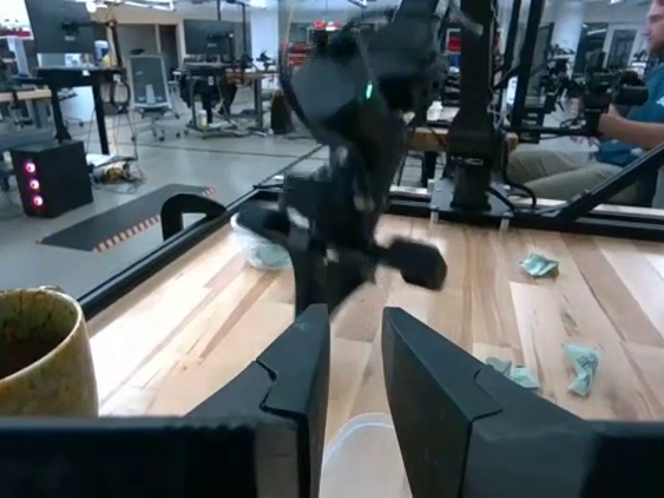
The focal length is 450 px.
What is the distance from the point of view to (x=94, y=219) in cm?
319.7

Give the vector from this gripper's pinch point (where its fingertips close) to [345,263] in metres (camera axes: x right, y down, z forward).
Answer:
(0.003, -0.008, 0.259)

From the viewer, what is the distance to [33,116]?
3.60 m

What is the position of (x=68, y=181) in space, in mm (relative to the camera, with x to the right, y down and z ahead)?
(-2009, -511, 3342)

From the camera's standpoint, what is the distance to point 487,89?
2.035 ft

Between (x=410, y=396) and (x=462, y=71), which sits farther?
(x=462, y=71)

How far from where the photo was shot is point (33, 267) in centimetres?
247.7

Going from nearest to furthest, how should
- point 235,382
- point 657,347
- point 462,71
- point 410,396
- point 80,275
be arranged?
point 235,382, point 410,396, point 657,347, point 462,71, point 80,275

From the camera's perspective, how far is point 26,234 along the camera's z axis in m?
2.93

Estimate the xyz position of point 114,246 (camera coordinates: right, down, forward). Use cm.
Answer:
(-136.4, -1.3, 275.7)

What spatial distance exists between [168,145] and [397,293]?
4.91 metres

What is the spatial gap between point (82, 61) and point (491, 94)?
12.218ft

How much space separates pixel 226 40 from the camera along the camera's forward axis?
480.8 cm

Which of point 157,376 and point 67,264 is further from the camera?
point 67,264

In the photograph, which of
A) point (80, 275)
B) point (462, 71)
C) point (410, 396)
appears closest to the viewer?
point (410, 396)

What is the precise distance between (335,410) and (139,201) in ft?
12.07

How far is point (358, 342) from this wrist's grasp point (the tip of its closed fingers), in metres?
0.31

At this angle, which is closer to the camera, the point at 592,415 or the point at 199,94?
the point at 592,415

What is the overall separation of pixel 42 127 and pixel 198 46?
1927 mm

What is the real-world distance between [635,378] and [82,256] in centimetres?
284.7

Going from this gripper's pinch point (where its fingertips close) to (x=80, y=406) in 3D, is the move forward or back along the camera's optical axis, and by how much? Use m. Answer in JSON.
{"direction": "forward", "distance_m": 0.112}

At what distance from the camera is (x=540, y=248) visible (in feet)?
2.06

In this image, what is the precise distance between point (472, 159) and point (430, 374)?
0.68 meters

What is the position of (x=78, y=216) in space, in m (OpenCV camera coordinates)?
(-1.883, -0.241, 3.255)

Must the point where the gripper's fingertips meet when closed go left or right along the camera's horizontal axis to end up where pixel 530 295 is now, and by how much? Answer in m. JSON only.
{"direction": "right", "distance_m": 0.214}

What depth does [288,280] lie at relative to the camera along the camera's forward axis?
52.6cm

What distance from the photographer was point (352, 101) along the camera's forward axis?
12.27 inches
